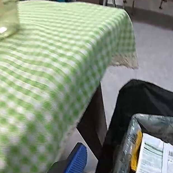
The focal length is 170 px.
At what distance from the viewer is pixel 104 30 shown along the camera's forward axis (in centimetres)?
25.1

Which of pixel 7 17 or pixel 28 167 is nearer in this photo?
pixel 28 167

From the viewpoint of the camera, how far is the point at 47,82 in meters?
0.18

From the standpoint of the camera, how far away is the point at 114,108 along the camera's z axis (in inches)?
19.82

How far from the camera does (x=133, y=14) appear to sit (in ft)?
6.76

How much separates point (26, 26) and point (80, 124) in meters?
0.29

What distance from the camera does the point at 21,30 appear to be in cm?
27.7

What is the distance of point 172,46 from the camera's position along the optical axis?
1.50 metres

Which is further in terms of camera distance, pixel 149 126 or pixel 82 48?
pixel 149 126

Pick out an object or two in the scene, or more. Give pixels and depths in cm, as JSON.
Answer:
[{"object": "green checked table", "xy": [12, 80], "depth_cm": 18.5}]

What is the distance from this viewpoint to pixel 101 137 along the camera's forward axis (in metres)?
0.52

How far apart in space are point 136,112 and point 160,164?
8.15 inches

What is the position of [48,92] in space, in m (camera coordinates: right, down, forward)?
(-0.038, 0.005, 0.168)

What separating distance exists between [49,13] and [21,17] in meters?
0.07

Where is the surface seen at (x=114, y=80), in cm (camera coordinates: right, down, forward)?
(20.2, -4.3, 123.3)

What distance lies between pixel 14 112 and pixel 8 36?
0.561 ft

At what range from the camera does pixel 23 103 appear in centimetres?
15.9

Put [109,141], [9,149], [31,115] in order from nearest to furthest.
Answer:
[9,149], [31,115], [109,141]
